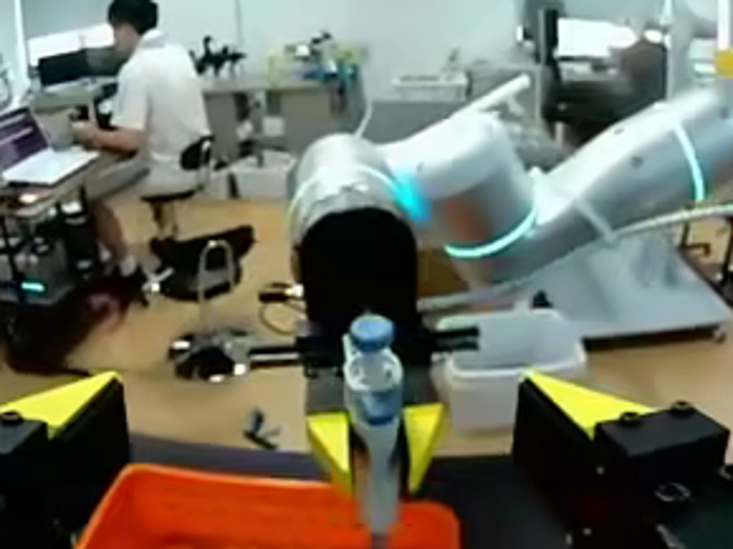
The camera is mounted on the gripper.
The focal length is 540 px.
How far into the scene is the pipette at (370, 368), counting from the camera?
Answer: That's 8.9 inches.
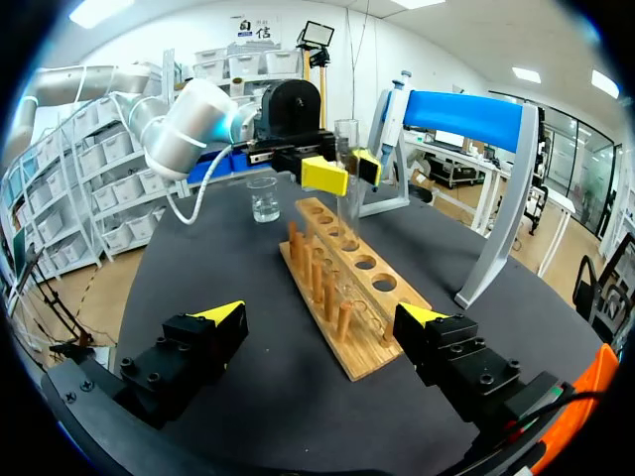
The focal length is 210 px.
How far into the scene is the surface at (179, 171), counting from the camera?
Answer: That's 10.7 inches.
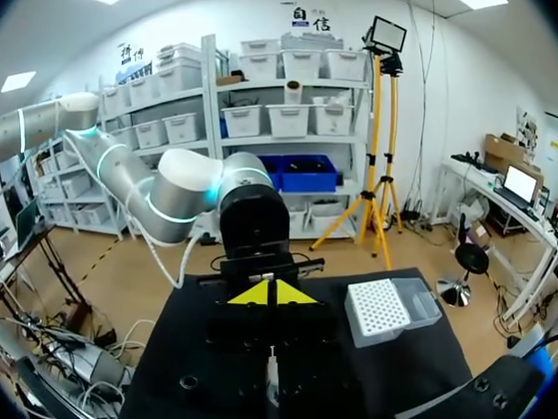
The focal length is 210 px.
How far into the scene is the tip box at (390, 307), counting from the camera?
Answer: That's 13.4 inches.
